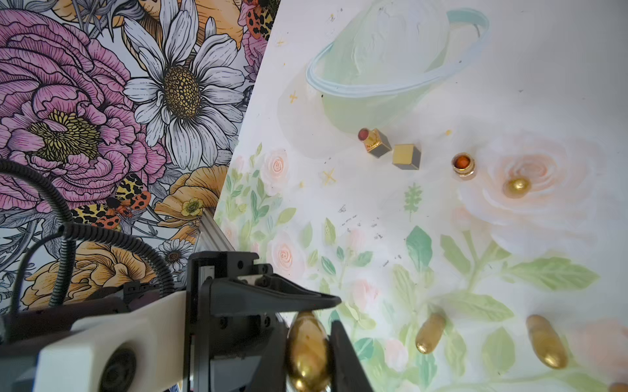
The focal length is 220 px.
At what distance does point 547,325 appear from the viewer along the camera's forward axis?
0.200 m

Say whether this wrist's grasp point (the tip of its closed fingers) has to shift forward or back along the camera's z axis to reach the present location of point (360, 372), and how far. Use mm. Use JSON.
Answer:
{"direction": "back", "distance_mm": 29}

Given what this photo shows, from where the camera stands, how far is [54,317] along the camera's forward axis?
14.2 cm

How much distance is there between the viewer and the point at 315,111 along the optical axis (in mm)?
407

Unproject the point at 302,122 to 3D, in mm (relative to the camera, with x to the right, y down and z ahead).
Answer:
(-12, -151, 429)

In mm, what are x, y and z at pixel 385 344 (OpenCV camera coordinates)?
(108, 181, 307)

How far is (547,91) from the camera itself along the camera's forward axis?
218 millimetres

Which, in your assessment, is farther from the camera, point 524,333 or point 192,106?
point 192,106

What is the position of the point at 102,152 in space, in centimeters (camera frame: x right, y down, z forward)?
(-42.7, -10.3, 45.5)

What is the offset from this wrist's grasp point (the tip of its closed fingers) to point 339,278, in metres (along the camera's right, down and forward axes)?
(0.050, 0.061, 0.265)

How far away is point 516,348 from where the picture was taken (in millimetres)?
222

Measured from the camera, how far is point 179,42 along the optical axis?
45.5cm

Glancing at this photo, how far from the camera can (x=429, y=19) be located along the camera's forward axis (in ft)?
0.952

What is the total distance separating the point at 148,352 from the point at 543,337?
0.279 m

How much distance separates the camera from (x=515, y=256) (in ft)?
0.742

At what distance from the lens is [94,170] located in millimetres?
460

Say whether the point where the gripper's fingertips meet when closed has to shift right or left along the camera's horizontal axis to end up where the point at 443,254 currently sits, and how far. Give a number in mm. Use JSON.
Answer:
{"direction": "right", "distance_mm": 164}

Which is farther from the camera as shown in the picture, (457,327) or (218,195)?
(218,195)

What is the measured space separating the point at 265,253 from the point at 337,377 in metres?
0.429

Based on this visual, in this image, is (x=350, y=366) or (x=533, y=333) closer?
(x=350, y=366)

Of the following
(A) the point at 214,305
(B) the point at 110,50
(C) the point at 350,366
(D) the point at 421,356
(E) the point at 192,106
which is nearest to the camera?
(C) the point at 350,366

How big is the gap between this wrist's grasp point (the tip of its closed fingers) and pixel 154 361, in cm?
8.5

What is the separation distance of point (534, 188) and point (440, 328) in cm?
16.7

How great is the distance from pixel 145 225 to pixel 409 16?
702mm

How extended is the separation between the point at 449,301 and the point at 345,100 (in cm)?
30.9

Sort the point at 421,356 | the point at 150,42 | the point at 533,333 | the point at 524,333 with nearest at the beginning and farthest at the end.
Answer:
the point at 533,333 → the point at 524,333 → the point at 421,356 → the point at 150,42

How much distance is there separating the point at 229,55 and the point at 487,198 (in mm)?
579
